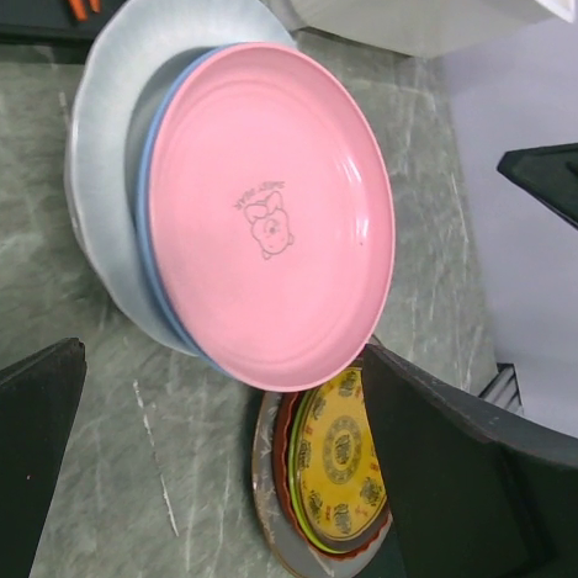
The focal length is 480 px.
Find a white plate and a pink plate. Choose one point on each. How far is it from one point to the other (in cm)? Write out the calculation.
White plate: at (157, 33), depth ≈ 23.1 cm
Pink plate: at (271, 205), depth ≈ 29.8 cm
Offset in the image plane ≈ 9.2 cm
Depth offset = 29.8 − 23.1 = 6.7 cm
Distance = √(offset in the image plane² + depth offset²) = √(9.2² + 6.7²) = 11.4 cm
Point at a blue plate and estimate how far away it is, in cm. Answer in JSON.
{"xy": [142, 187], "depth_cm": 22.7}
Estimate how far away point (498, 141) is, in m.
0.70
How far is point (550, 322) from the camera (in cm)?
71.8
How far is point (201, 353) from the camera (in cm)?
24.4
